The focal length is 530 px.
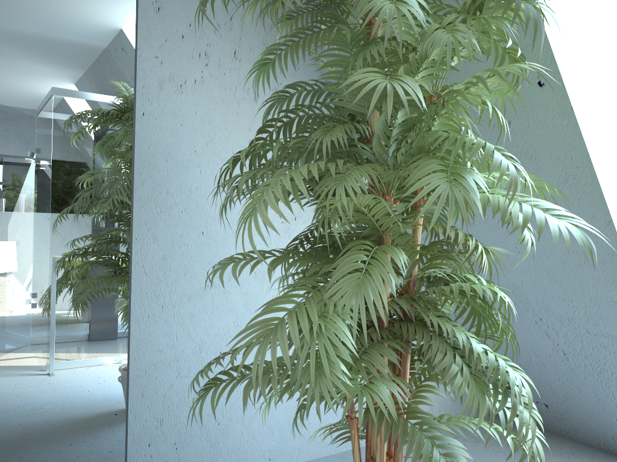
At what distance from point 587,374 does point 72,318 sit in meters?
2.26

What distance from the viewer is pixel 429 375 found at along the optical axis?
152 cm

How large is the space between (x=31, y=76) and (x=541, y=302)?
2.28 m

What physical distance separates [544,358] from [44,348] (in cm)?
225

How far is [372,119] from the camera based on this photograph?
1.39m

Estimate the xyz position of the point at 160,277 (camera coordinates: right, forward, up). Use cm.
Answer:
(-59, 214, -18)

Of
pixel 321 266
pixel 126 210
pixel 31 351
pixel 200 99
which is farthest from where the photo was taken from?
pixel 200 99

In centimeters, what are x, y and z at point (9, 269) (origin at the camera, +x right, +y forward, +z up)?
(-104, 186, -13)

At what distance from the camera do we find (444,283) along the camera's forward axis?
1.44 m

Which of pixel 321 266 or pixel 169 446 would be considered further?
pixel 169 446

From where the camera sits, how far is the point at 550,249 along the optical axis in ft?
7.17

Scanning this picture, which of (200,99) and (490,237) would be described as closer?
(200,99)

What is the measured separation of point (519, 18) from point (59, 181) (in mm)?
1602

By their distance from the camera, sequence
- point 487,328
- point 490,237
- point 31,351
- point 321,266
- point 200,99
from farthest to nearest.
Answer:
point 490,237 → point 200,99 → point 31,351 → point 487,328 → point 321,266

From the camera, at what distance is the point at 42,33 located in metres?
1.91

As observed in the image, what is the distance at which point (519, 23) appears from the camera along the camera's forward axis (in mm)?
1701

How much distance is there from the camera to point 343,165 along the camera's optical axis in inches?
46.5

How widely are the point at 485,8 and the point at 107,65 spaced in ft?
4.88

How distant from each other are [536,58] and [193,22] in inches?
52.5

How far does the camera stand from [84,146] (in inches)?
78.4

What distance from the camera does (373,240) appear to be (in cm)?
136

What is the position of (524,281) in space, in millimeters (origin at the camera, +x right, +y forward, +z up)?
(975, 2411, -230)

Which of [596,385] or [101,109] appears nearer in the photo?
[101,109]
